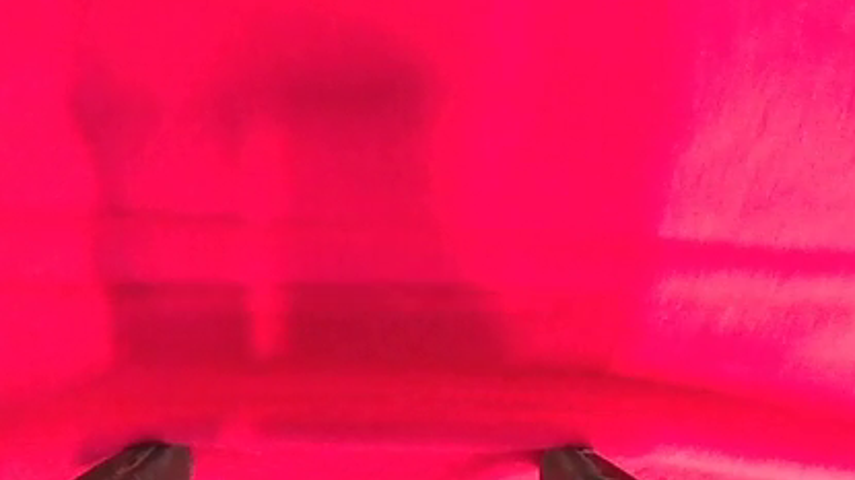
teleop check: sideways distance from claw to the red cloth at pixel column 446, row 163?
right: 13 mm
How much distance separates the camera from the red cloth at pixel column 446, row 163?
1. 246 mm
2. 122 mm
2
